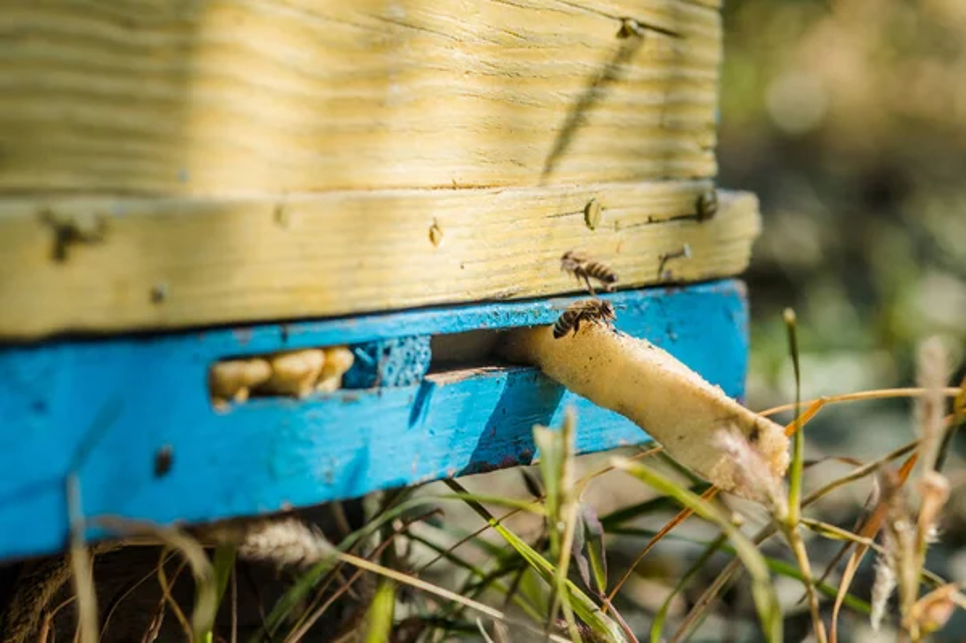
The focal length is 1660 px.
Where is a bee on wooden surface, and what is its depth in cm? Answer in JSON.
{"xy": [588, 269], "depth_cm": 34.1}
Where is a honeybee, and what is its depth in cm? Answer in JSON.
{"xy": [583, 316], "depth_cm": 33.7}
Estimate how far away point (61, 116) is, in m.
0.273
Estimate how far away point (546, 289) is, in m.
0.343
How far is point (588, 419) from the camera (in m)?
0.362
